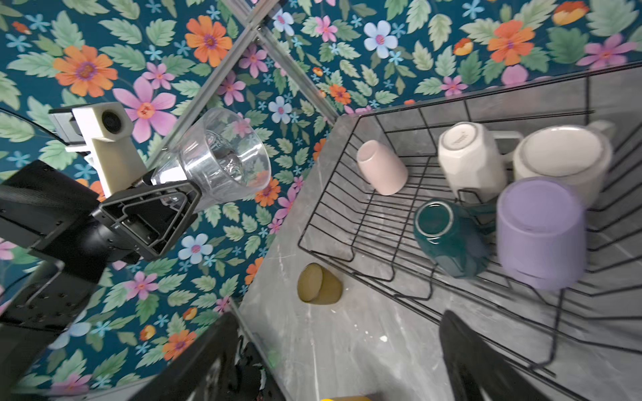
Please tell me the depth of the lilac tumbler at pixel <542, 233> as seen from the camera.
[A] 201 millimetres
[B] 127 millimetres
A

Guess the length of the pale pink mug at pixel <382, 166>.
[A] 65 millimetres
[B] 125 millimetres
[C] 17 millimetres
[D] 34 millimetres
B

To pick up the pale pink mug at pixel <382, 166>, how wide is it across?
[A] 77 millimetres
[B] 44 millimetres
A

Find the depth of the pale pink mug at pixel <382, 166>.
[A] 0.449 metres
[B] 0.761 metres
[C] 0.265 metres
A

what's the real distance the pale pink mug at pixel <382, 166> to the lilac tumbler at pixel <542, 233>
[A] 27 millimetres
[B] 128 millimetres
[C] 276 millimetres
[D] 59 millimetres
C

